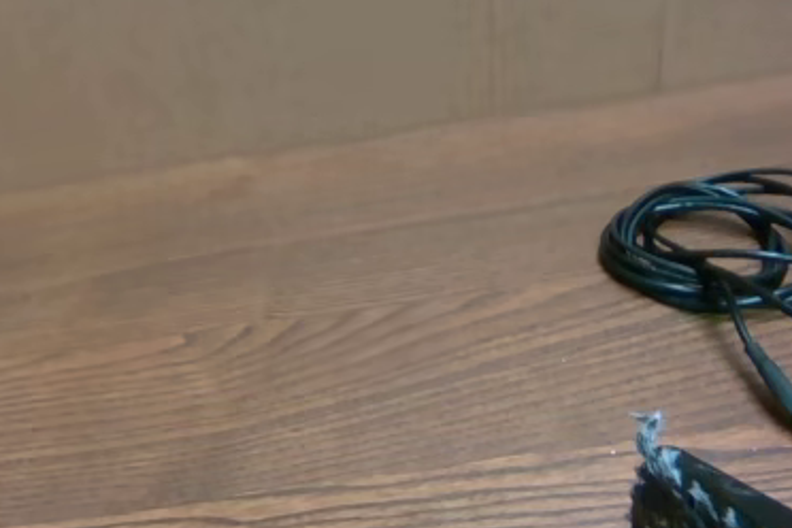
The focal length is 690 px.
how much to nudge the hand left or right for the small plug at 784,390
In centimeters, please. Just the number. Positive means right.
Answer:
20.2
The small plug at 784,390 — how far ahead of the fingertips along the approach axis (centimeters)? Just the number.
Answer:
16.0
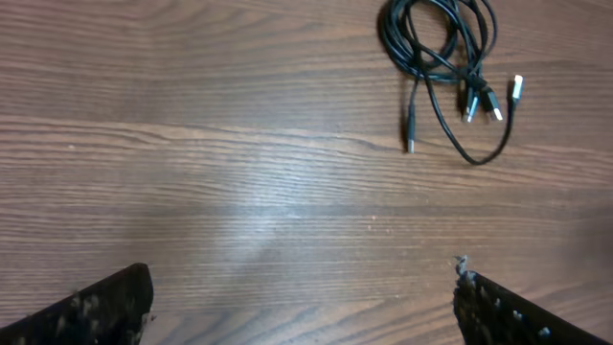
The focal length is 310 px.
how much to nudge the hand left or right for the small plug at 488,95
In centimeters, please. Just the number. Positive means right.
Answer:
20.2
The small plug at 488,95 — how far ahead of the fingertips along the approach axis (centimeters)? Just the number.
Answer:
27.7
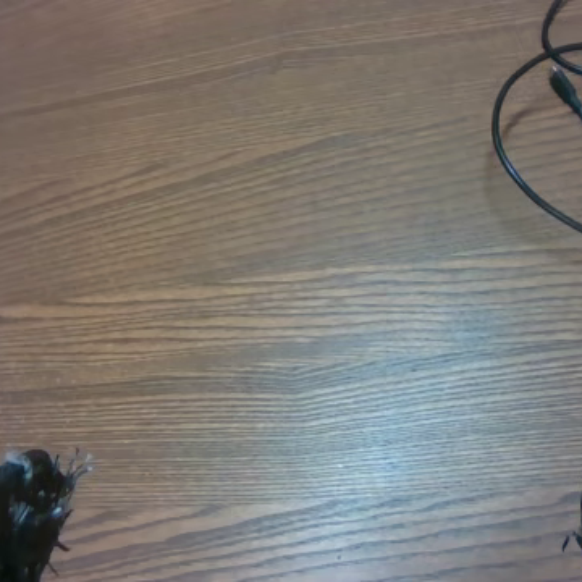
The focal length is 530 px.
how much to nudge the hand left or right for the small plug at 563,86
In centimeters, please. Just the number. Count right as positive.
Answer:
17.9
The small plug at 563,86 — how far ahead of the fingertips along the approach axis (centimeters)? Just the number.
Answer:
36.5
